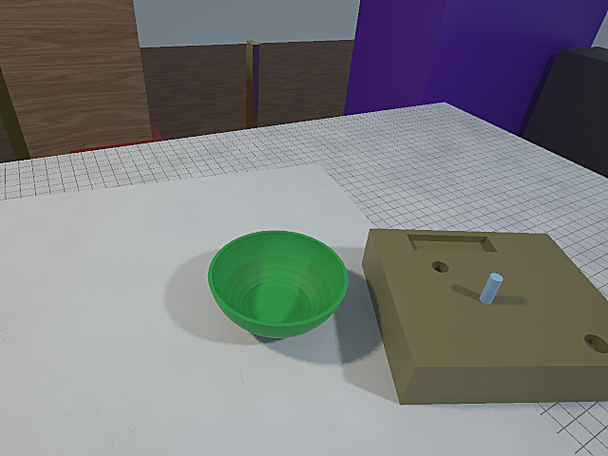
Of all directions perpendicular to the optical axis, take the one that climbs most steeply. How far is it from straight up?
Approximately 36°
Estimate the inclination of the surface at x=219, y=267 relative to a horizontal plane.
Approximately 73°
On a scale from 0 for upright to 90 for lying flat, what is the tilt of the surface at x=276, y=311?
Approximately 90°
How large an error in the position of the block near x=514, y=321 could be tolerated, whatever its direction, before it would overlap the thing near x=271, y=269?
Approximately 1.2in
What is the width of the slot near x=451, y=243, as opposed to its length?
Approximately 0.9in
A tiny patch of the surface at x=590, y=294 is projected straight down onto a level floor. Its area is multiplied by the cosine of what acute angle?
Approximately 0°
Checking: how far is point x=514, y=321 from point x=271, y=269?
Approximately 8.0in
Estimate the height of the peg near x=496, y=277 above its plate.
Approximately 1.0in
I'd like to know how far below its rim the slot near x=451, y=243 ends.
Approximately 0.3in
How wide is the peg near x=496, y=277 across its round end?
Approximately 0.4in
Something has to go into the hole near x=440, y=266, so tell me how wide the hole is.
Approximately 0.6in
